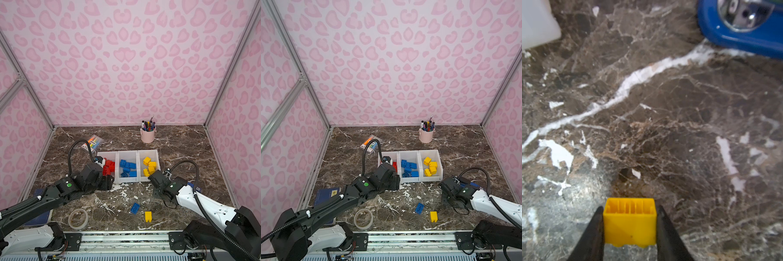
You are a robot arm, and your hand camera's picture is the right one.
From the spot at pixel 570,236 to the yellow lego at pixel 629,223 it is 6 centimeters.
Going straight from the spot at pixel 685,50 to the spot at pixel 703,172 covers 7 centimeters.
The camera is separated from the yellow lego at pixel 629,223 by 8 centimeters.
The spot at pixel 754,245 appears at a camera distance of 12 centimeters.
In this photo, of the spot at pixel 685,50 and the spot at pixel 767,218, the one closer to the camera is the spot at pixel 685,50.
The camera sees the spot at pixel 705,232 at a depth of 11 centimeters.
